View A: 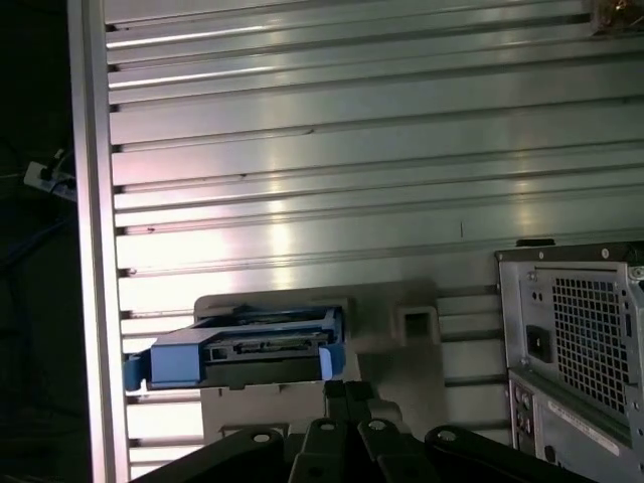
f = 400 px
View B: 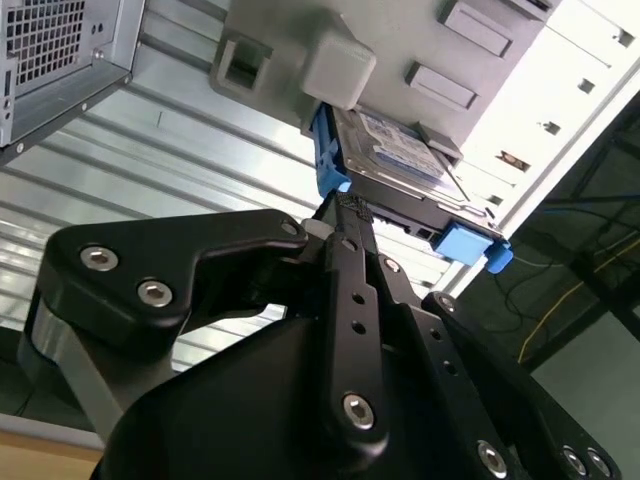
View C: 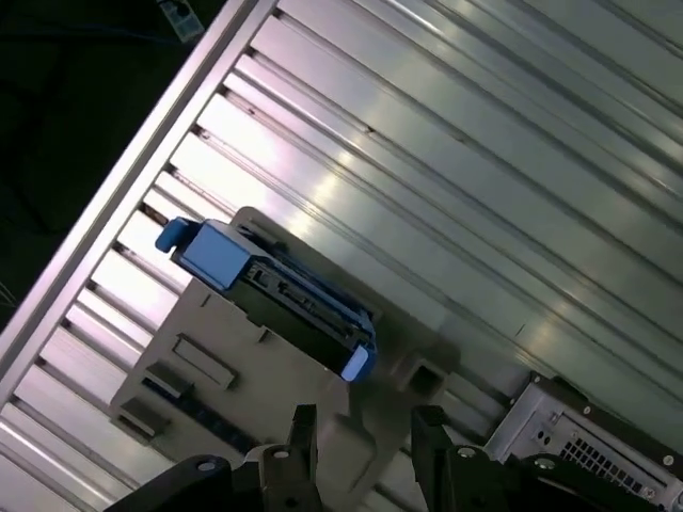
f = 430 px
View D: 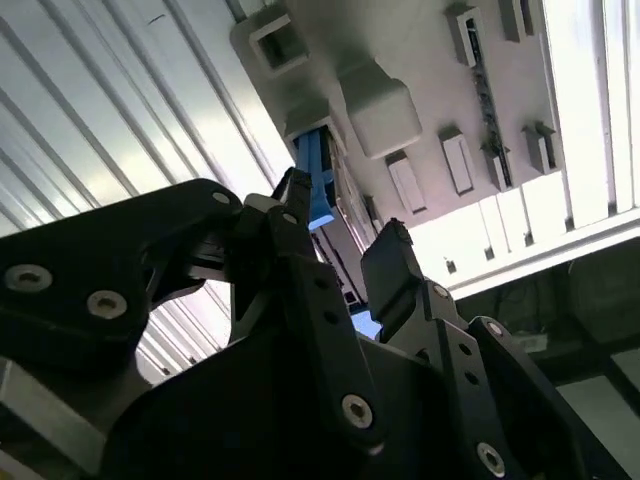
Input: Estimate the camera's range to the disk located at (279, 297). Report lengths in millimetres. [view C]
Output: 199
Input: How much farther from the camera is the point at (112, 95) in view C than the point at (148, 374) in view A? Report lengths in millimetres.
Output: 979
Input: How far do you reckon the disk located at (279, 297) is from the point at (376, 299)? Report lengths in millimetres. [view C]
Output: 161
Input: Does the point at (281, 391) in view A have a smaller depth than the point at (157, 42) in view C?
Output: yep
